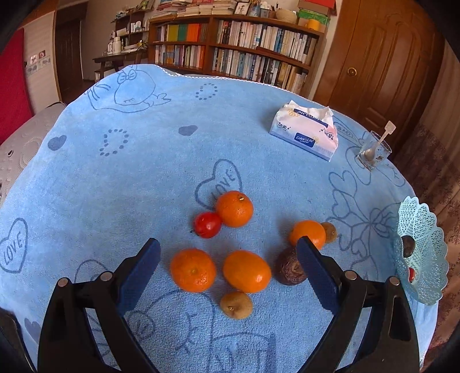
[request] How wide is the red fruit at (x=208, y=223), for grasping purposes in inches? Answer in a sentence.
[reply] It's about 1.1 inches across.
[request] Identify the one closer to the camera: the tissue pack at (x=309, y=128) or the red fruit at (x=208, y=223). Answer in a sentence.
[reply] That's the red fruit.
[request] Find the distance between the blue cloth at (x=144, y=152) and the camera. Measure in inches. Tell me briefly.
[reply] 9.2 inches or so.
